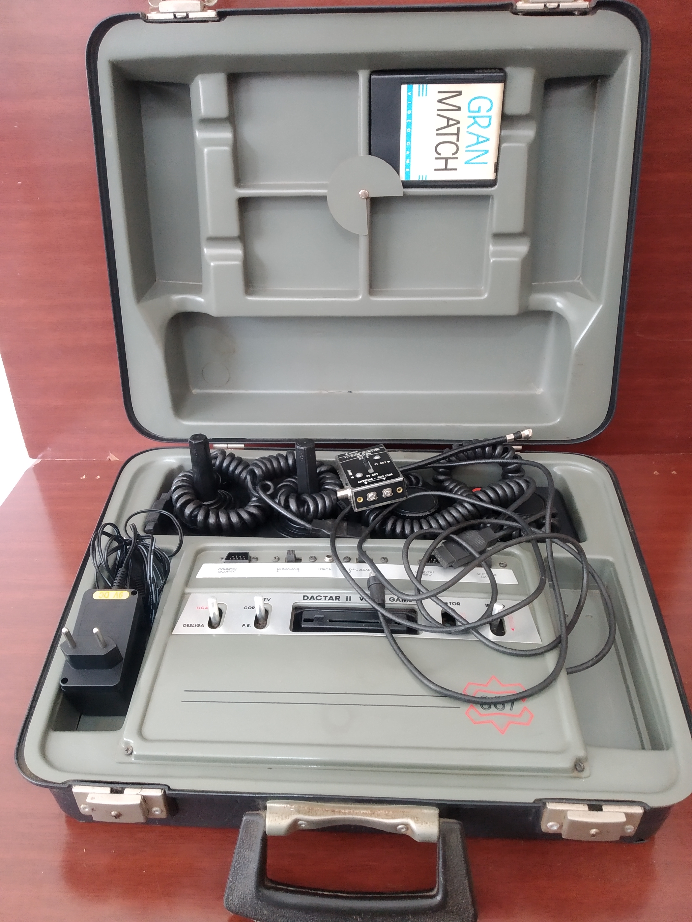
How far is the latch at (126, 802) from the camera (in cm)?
38.8
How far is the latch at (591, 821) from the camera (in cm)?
37.6
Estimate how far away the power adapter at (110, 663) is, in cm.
46.5
